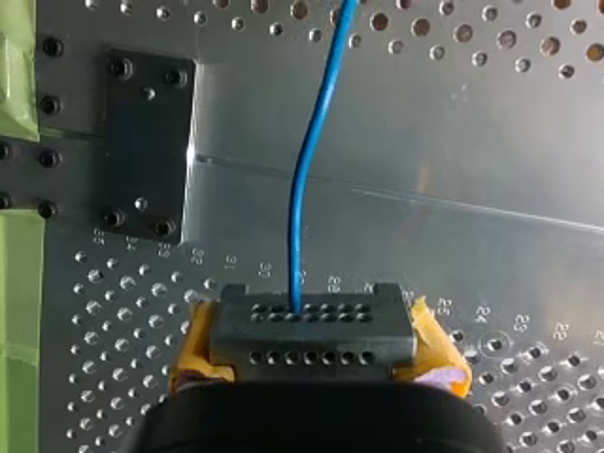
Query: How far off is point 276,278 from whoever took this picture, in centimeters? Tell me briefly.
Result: Point 276,278 has a depth from the camera of 32 centimeters.
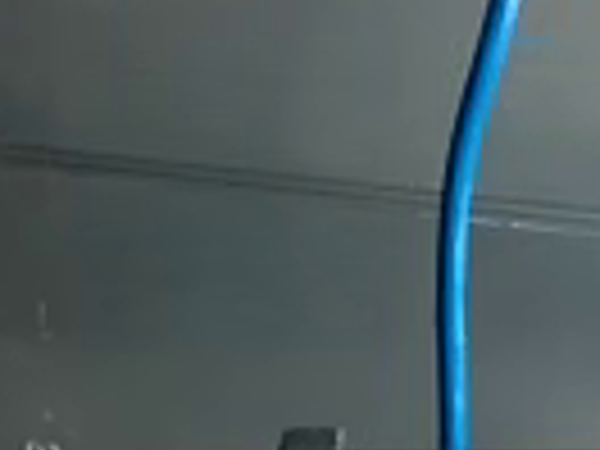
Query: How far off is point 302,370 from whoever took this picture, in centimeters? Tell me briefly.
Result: Point 302,370 has a depth from the camera of 24 centimeters.
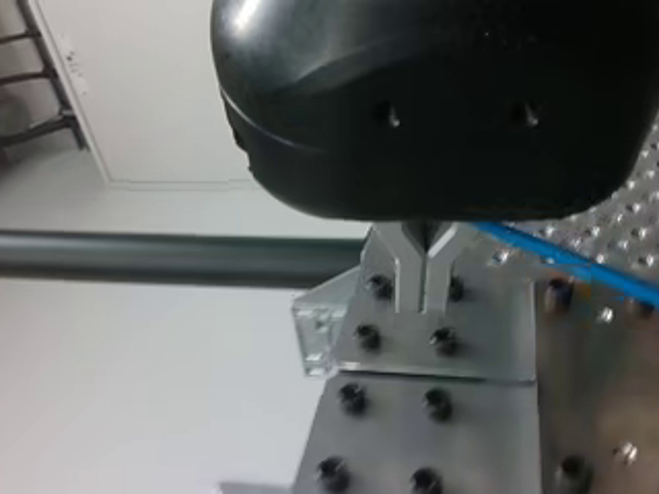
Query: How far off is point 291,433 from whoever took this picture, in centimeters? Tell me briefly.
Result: Point 291,433 has a depth from the camera of 109 centimeters.
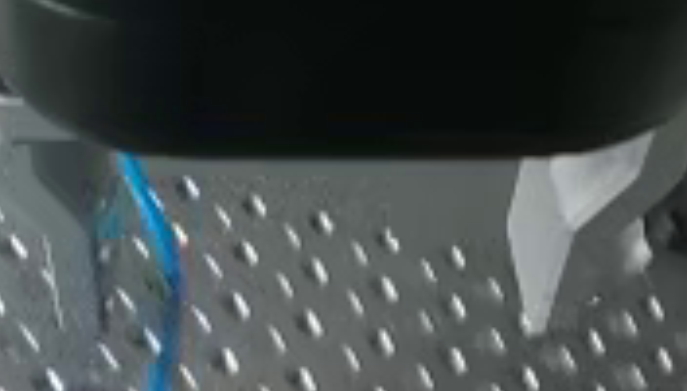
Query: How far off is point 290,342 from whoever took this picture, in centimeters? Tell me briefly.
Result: Point 290,342 has a depth from the camera of 30 centimeters.
